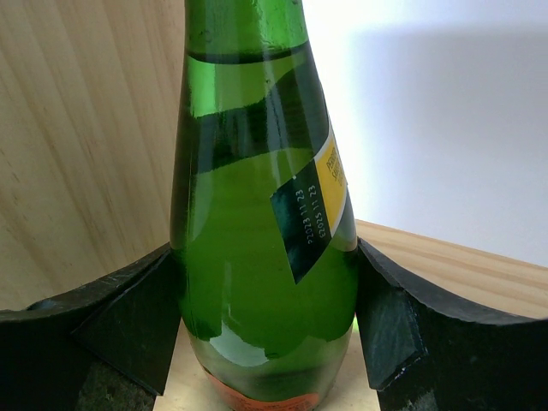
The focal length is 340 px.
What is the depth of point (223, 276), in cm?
10.0
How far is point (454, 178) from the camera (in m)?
0.308
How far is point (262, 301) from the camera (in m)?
0.101
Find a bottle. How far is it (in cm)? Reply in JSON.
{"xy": [263, 240], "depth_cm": 9.5}
